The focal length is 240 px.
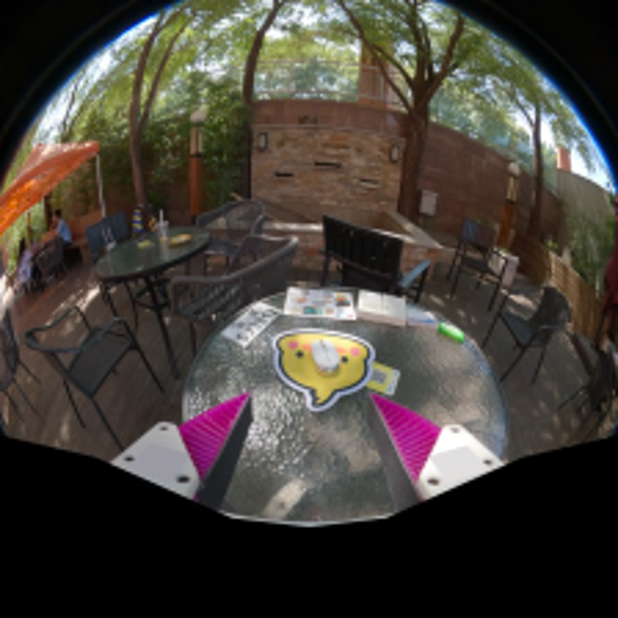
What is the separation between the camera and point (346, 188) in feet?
12.44

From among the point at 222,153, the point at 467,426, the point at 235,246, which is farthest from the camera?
the point at 222,153

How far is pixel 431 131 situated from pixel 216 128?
12.548 ft

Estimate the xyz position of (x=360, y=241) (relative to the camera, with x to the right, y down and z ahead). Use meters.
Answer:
(0.255, -0.337, 1.168)

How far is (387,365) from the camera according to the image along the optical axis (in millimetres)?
543

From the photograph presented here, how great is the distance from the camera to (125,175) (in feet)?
9.21

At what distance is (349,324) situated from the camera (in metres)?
0.67

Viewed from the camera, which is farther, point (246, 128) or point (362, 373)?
point (246, 128)

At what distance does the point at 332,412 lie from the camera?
0.43 metres

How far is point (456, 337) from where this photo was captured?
628mm

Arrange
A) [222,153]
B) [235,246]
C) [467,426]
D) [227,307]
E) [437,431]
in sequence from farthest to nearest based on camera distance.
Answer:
[222,153] > [235,246] > [227,307] > [467,426] > [437,431]

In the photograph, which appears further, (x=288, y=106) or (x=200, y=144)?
(x=288, y=106)

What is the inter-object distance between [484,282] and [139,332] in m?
4.17

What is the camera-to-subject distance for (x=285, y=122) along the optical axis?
319.6 cm

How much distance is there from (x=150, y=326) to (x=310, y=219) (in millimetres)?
2872

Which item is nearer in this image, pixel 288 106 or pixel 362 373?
pixel 362 373

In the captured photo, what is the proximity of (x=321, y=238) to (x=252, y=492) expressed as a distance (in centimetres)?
240.2

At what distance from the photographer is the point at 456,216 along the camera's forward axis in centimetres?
408.1

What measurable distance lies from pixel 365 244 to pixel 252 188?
3.45m

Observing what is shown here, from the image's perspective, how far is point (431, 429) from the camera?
10.0 centimetres

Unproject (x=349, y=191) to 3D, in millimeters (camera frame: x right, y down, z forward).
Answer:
(688, -2021, 3814)

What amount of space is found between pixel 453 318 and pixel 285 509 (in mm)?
2278

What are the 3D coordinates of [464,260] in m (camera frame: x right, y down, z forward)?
(1.692, -0.517, 2.195)
